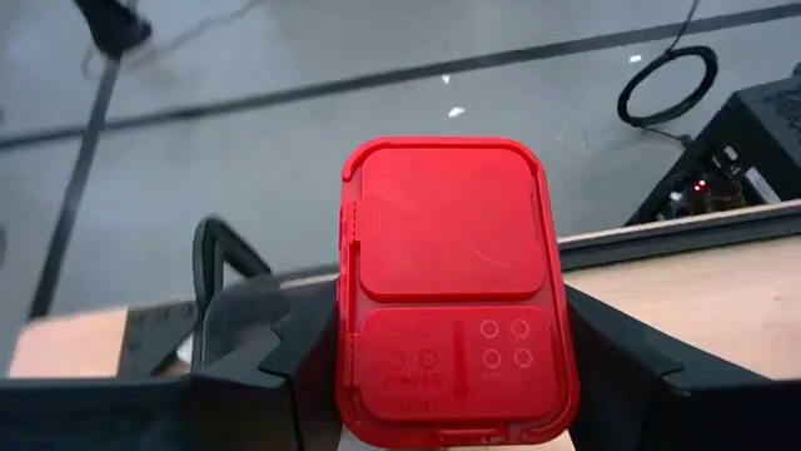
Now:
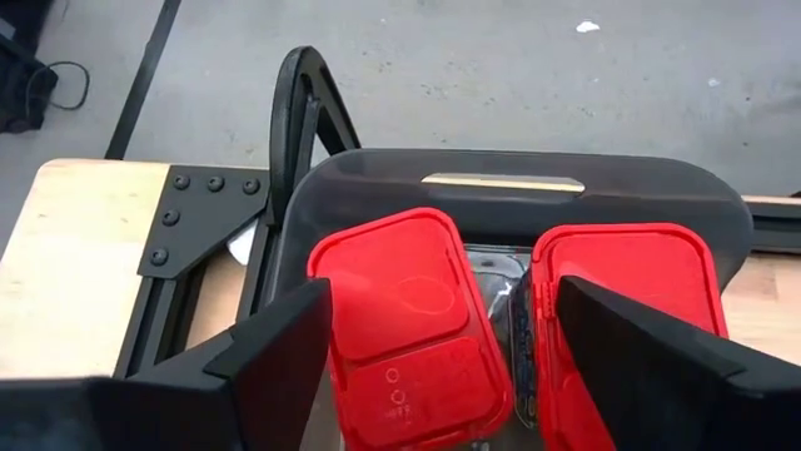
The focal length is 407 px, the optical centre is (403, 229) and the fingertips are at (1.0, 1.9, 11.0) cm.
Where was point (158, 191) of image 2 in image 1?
[121, 328]
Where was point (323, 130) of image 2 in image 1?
[232, 262]
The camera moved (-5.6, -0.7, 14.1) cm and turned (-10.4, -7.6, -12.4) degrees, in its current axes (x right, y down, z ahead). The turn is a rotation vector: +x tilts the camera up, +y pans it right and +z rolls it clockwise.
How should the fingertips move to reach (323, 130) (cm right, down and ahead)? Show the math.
Same point in image 1: (232, 262)
Lens distortion: small
Without the rotation = (232, 262) rotated by (10.4, 7.6, 12.4) degrees = (296, 158)
Disparity in y = 158 - 130 = 28 px
Pixels from centre = 158 - 229 = -71 px
Depth = (focal length * move down - pixels from centre * move ahead) / disparity = (407 * (-0.7) - (-71) * 14.1) / 28 = (-284.9 - (-1001.1)) / 28 = 716.2 / 28 = 25.6 cm
Right of the camera = (x - centre x) * depth / focal length = (323 - 403) * 25.6 / 407 = -5.0 cm
Down from the camera = (y - centre y) * depth / focal length = (130 - 229) * 25.6 / 407 = -6.2 cm
Offset = (right, down, depth) - fingertips = (-5.0, -6.2, 25.6) - (1.0, 1.9, 11.0) = (-6.0, -8.1, 14.6) cm
Is that point where the fingertips would close? no
